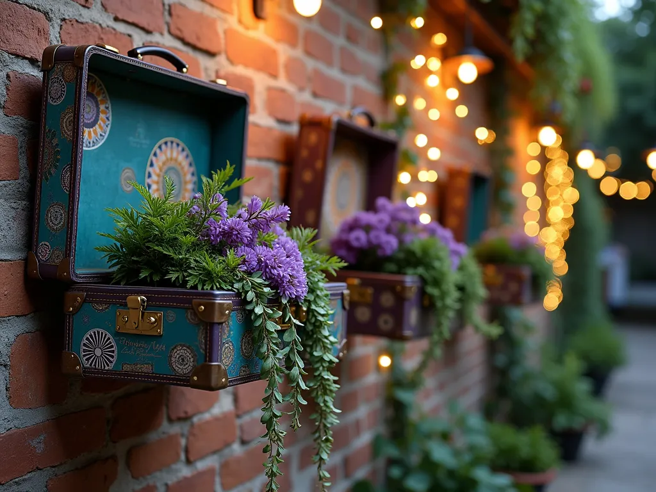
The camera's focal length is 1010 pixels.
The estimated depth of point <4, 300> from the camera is 148 centimeters.
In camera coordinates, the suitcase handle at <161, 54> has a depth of 164 centimeters.
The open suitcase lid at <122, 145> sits 163 centimeters from the camera.
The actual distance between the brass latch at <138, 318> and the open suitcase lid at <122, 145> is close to 33 centimeters.
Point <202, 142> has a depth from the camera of 183 centimeters.
